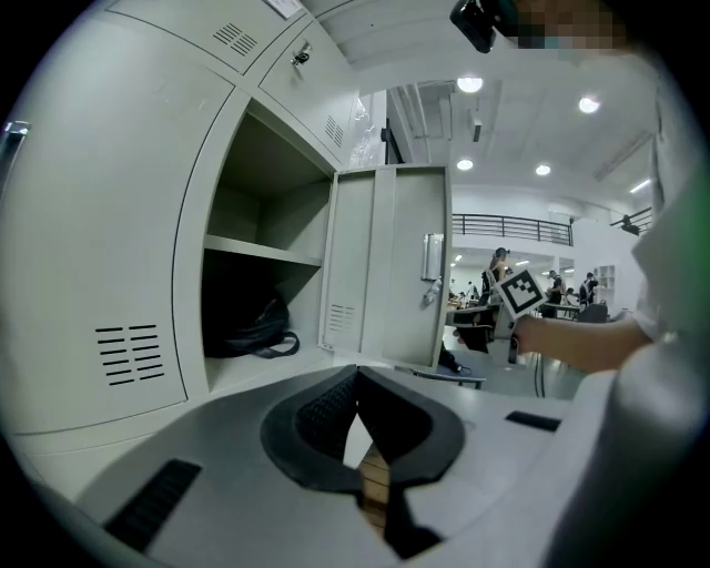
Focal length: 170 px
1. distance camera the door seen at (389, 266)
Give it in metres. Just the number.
0.36
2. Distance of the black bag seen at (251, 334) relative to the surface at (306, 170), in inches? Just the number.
15
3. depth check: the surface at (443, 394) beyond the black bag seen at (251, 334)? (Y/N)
N
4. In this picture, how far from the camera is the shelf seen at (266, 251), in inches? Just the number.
9
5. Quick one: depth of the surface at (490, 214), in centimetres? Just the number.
435
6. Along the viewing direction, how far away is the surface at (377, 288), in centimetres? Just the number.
37
